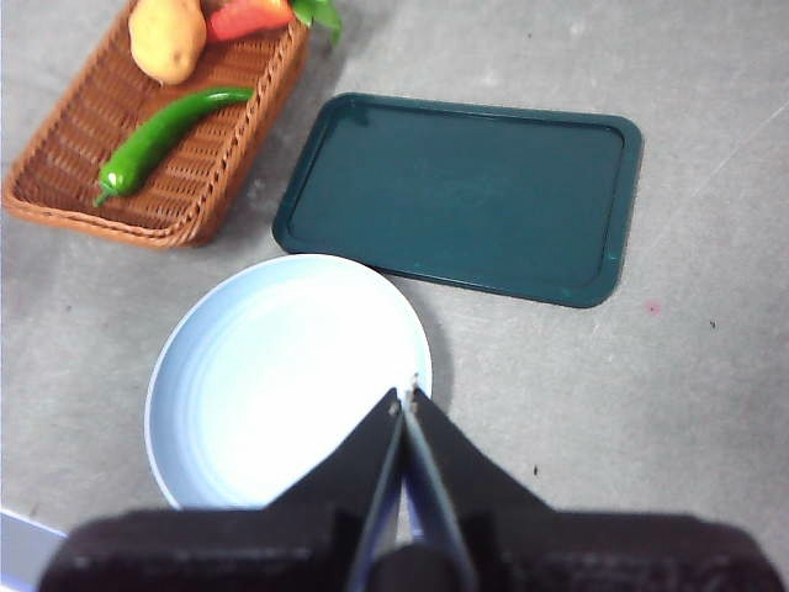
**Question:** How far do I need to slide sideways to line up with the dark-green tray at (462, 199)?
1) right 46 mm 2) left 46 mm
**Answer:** 1)

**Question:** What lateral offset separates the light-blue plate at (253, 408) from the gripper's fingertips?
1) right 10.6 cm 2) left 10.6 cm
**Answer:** 2)

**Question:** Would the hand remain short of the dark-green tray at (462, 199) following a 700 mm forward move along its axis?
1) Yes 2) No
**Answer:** 2)

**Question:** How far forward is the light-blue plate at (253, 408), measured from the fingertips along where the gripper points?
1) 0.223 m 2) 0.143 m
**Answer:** 1)

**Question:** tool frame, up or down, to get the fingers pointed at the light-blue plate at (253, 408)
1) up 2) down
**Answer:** 2)

